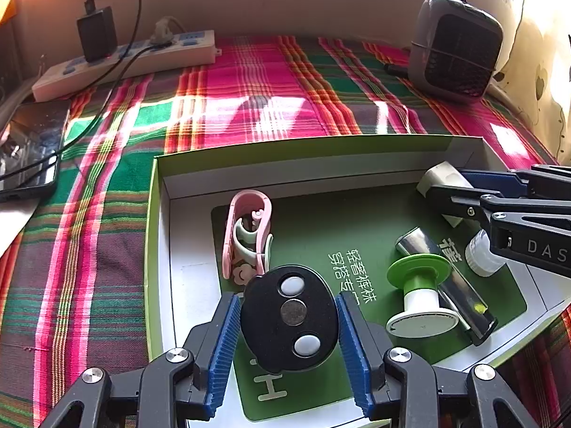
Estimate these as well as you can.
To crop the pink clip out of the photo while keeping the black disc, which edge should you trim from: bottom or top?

top

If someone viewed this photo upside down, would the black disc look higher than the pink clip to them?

yes

